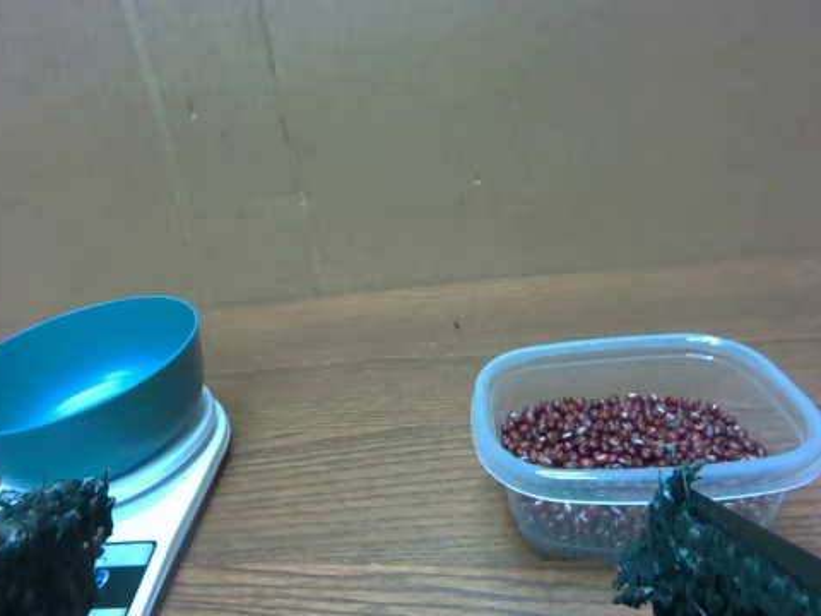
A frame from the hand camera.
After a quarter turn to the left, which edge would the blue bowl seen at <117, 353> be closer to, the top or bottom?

Bottom.

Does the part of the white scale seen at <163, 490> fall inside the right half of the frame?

No.

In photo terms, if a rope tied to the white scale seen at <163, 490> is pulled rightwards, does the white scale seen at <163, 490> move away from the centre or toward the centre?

Toward the centre.

